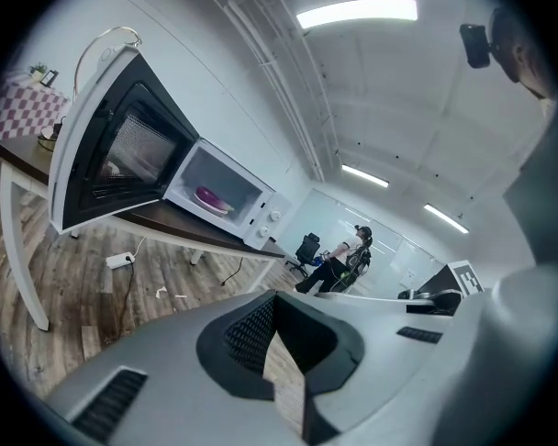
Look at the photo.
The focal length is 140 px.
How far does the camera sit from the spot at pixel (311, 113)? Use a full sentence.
The camera sees the spot at pixel (311, 113) at a depth of 2.54 meters.
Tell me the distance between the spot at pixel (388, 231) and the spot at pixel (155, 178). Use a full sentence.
A straight line from the spot at pixel (388, 231) to the spot at pixel (155, 178) would be 4.47 meters long.
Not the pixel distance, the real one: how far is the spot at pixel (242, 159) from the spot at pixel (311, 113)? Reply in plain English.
Straight-line distance, the spot at pixel (242, 159) to the spot at pixel (311, 113): 1.86 meters.
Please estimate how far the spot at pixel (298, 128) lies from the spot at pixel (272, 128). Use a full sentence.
The straight-line distance between the spot at pixel (298, 128) and the spot at pixel (272, 128) is 0.58 meters.
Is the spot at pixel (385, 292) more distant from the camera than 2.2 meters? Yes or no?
yes
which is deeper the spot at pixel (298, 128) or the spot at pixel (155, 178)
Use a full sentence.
In this photo, of the spot at pixel (298, 128) and the spot at pixel (155, 178), the more distant one is the spot at pixel (298, 128).
